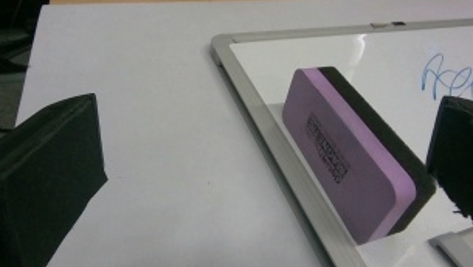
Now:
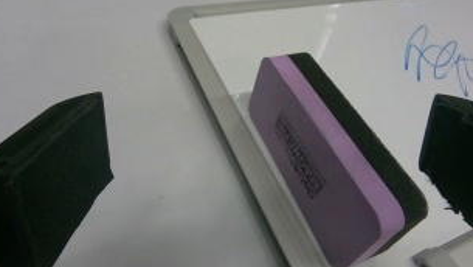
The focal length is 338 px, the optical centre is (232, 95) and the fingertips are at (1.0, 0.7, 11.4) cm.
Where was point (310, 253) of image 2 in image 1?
[338, 231]
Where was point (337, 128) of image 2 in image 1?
[358, 122]
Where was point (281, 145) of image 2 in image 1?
[311, 141]
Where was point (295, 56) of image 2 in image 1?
[323, 69]
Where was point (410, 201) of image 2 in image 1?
[420, 177]
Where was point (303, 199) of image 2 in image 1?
[330, 186]
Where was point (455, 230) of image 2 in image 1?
[466, 222]
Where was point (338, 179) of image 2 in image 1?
[360, 160]
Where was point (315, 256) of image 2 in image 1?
[342, 233]
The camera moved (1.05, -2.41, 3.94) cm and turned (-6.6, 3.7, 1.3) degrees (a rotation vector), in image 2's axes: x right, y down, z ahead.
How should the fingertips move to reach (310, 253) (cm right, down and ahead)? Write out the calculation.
In image 1: (338, 231)
Lens distortion: small
Corrected for the turn = (338, 231) rotated by (6.6, -3.7, -1.3) degrees = (313, 184)
Shift in y = 184 - 253 = -69 px
Pixels from centre = 184 - 95 = 89 px
Depth = (focal length * move down - pixels from centre * move ahead) / shift = (338 * (-2.41) - 89 * 3.94) / (-69) = (-814.58 - 350.66) / (-69) = -1165.24 / (-69) = 16.9 cm
Right of the camera = (x - centre x) * depth / focal length = (310 - 232) * 16.9 / 338 = 3.9 cm
Down from the camera = (y - centre y) * depth / focal length = (253 - 95) * 16.9 / 338 = 7.9 cm
Offset = (right, down, depth) - fingertips = (3.9, 7.9, 16.9) - (1.0, 0.7, 11.4) = (2.9, 7.2, 5.5) cm
Between the fingers? no
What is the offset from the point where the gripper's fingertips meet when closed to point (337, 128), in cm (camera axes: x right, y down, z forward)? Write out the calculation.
In image 1: (358, 122)
Lens distortion: small
Corrected for the turn = (358, 122) rotated by (6.6, -3.7, -1.3) degrees = (334, 80)
Shift in y = 80 - 128 = -48 px
Pixels from centre = 80 - 95 = -15 px
Depth = (focal length * move down - pixels from centre * move ahead) / shift = (338 * (-2.41) - (-15) * 3.94) / (-48) = (-814.58 - (-59.1)) / (-48) = -755.48 / (-48) = 15.7 cm
Right of the camera = (x - centre x) * depth / focal length = (337 - 232) * 15.7 / 338 = 4.9 cm
Down from the camera = (y - centre y) * depth / focal length = (128 - 95) * 15.7 / 338 = 1.5 cm
Offset = (right, down, depth) - fingertips = (4.9, 1.5, 15.7) - (1.0, 0.7, 11.4) = (3.9, 0.8, 4.3) cm
Between the fingers? no
